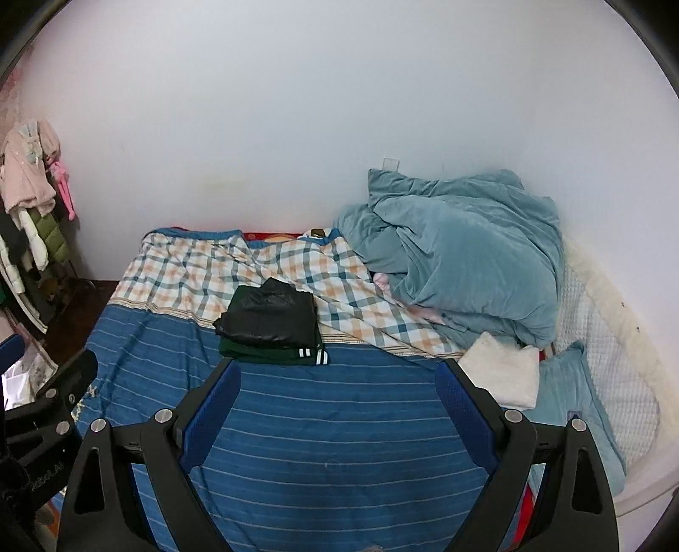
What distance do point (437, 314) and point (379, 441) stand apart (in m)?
0.448

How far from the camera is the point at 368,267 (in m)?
0.948

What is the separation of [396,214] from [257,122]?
26.83 inches

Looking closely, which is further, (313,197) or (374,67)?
(313,197)

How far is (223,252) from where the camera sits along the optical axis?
106.5 cm

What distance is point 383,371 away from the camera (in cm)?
74.0

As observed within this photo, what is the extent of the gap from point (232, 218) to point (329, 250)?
0.530 metres

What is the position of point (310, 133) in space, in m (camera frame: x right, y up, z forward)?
(-0.110, 0.621, 0.951)

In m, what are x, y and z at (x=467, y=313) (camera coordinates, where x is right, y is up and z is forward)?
(0.421, -0.091, 0.772)

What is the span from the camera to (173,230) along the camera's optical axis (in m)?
1.120

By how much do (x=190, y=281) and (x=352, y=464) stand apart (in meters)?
0.854

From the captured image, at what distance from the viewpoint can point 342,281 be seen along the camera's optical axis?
0.928 metres

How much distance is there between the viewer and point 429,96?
84.2 cm

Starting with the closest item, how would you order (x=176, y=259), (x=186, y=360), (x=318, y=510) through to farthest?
(x=318, y=510) < (x=186, y=360) < (x=176, y=259)

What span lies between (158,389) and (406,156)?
1.275 metres

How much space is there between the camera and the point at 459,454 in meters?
0.533

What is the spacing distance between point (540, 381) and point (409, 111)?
117.6 centimetres

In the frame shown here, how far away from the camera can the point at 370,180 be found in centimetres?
107.0

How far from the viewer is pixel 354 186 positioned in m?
1.116

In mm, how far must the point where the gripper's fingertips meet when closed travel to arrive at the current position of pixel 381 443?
584

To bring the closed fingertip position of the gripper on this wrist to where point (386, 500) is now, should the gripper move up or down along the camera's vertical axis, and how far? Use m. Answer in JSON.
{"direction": "down", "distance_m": 0.469}

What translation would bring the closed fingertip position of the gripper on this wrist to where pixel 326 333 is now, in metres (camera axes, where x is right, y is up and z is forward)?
(-0.033, -0.117, 0.689)

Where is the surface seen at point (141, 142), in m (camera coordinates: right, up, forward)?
(-0.919, 0.672, 0.841)

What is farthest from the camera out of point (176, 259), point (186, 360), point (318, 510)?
point (176, 259)

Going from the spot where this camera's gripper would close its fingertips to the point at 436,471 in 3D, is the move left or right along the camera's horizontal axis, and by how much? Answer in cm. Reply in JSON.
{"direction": "right", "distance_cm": 24.8}

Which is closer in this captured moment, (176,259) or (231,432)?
(231,432)
